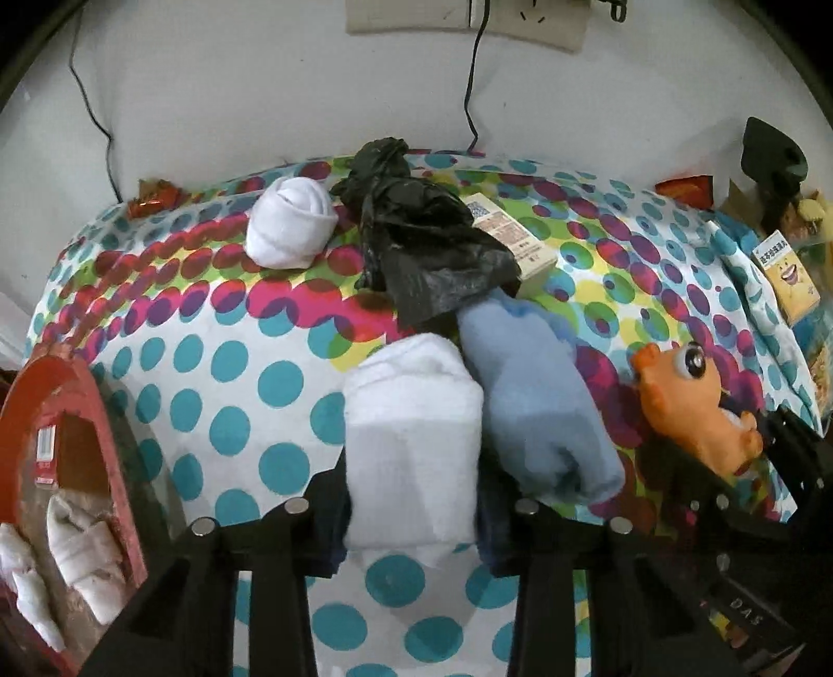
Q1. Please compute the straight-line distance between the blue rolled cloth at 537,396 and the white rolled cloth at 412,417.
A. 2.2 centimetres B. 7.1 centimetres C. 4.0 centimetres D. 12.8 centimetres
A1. C.

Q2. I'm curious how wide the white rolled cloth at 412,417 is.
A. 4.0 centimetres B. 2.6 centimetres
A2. A.

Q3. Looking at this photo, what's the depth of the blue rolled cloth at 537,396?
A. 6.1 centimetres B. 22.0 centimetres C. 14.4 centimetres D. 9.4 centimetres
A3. D.

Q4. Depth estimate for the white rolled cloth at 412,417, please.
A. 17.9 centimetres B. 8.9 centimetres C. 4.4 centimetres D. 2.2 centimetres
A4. B.

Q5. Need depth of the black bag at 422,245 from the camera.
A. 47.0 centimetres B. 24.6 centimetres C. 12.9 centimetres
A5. C.

